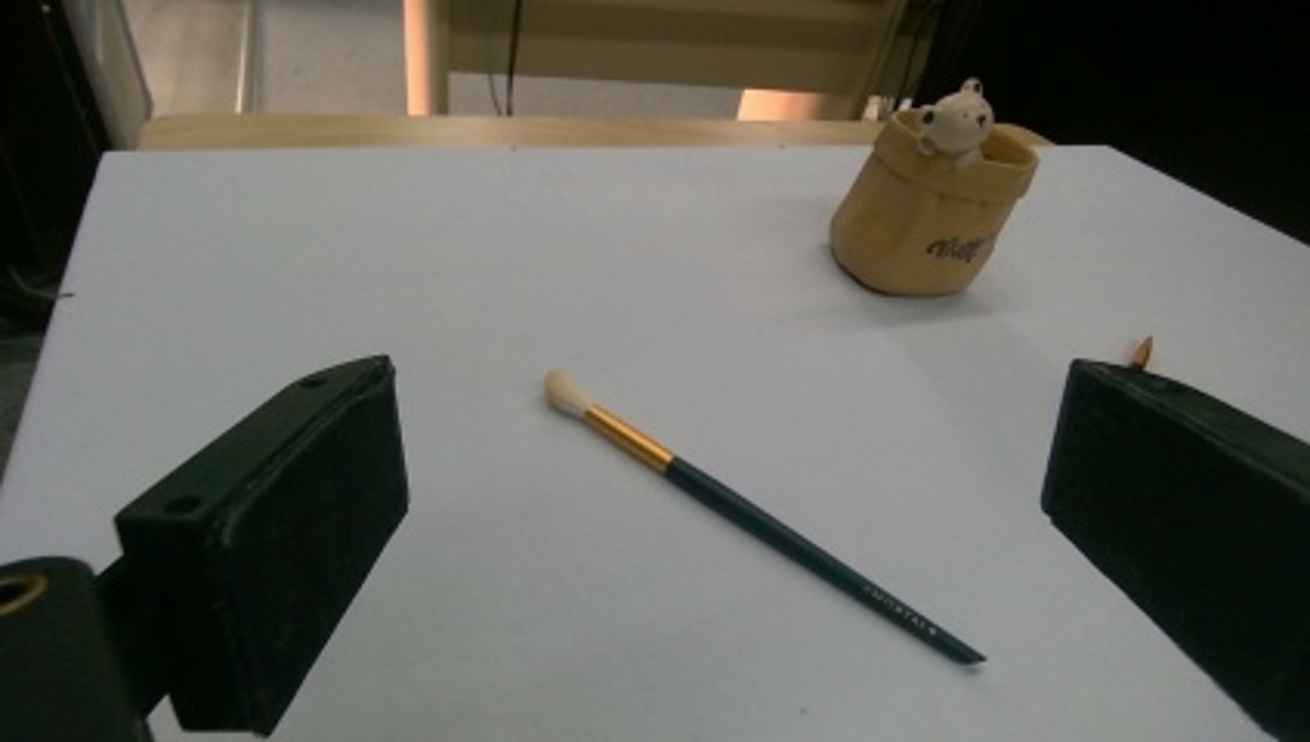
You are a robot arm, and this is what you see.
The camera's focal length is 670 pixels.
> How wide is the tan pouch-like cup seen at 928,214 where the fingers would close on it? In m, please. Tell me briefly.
Around 0.07m, I'd say.
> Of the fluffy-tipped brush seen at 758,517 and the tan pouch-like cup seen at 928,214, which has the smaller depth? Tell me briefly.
The fluffy-tipped brush is closer to the camera.
